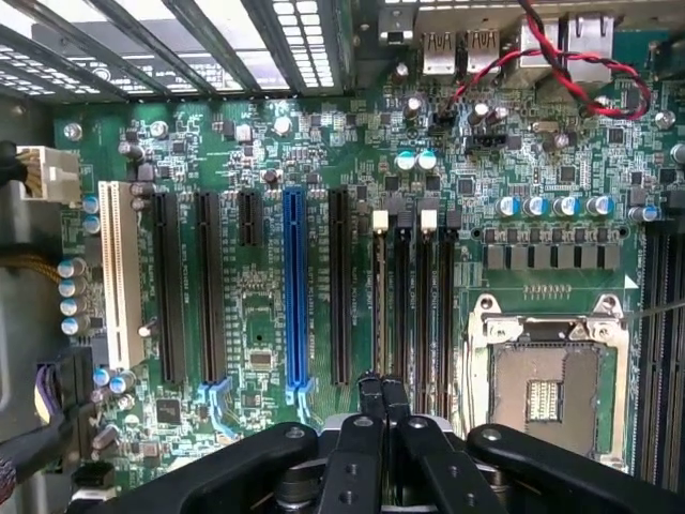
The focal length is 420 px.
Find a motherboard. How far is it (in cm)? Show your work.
Position in the image: (279, 248)
Opposite edges: (65, 281), (644, 259)
Size in pixels = √((644 - 65)² + (281 - 259)²) = 579 px
Physical size ≈ 26.9 cm
Distance from the camera = focal length · physical size / size in pixels = 420 · 26.9 / 579 = 19.5 cm
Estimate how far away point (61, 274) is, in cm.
19.5
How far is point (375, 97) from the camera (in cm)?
19.0
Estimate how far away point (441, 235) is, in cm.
19.0
